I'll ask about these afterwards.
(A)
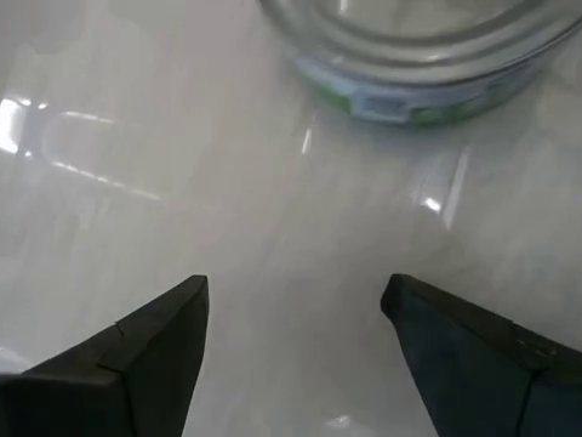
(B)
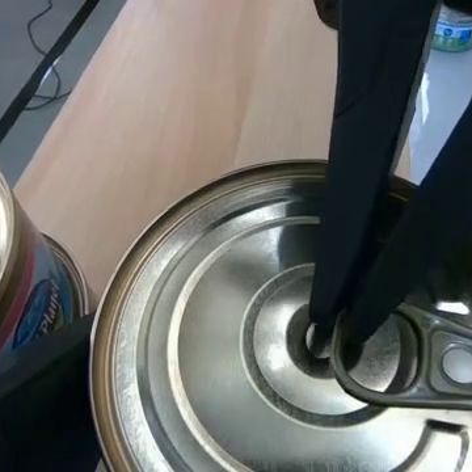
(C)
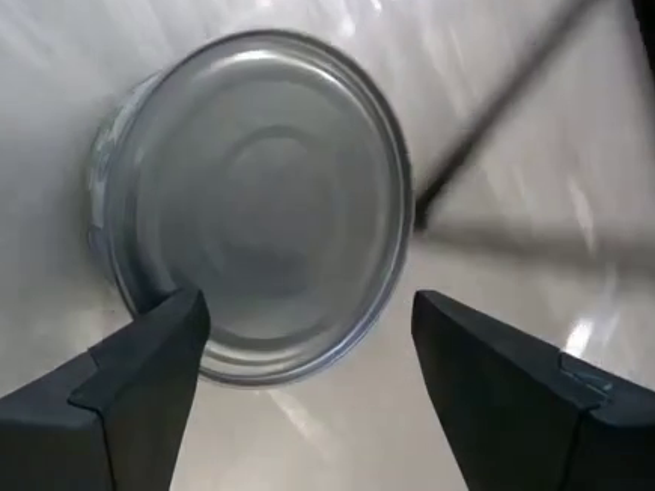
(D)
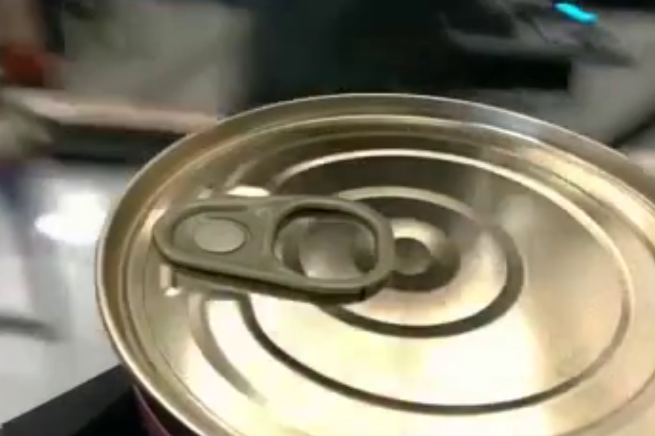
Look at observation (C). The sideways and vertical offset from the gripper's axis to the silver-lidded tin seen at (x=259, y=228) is 1.1 cm left and 1.7 cm up.
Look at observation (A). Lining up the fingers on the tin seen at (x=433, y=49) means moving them 3.6 cm right and 6.4 cm up.
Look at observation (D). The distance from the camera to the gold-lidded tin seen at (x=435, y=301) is 8.0 cm.
